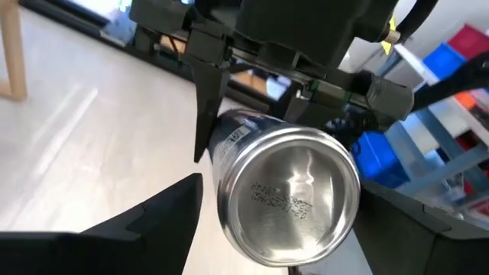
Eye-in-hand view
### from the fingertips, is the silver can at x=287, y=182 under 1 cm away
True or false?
False.

